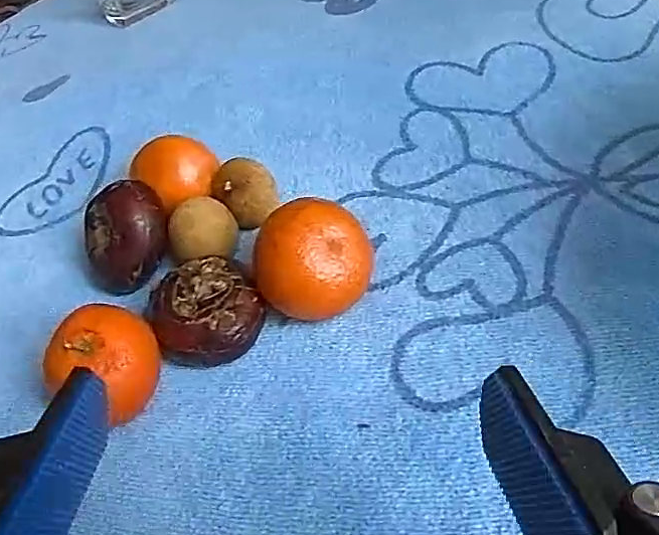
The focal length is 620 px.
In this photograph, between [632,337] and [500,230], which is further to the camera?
[500,230]

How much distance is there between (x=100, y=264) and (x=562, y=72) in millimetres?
229

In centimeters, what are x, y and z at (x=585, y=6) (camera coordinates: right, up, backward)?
(15.4, 15.1, -32.1)

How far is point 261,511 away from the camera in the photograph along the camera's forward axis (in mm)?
163

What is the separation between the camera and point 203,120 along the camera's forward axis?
0.308 meters

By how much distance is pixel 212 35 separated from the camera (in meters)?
0.384

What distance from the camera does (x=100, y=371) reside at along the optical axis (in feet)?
0.572

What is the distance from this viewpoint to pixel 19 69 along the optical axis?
422 millimetres

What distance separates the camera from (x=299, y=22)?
372 millimetres

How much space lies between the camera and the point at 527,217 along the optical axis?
0.218 meters

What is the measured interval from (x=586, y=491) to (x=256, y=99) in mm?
274

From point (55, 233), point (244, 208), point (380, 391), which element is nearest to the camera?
point (380, 391)

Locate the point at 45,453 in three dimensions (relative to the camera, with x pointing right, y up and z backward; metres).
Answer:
(-0.044, -0.030, -0.087)

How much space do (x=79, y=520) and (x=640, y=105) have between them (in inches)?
10.87

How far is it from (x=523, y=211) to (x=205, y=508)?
15.0cm

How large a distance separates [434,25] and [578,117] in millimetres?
120

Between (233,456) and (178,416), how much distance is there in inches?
0.98

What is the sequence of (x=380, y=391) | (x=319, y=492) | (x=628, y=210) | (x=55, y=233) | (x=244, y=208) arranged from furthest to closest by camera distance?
(x=55, y=233)
(x=244, y=208)
(x=628, y=210)
(x=380, y=391)
(x=319, y=492)

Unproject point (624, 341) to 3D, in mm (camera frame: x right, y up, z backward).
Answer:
(91, -24, -175)

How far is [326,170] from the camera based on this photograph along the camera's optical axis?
26.2cm

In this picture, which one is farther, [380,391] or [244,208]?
[244,208]

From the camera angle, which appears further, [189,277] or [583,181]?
[583,181]

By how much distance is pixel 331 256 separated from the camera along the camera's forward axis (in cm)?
19.1
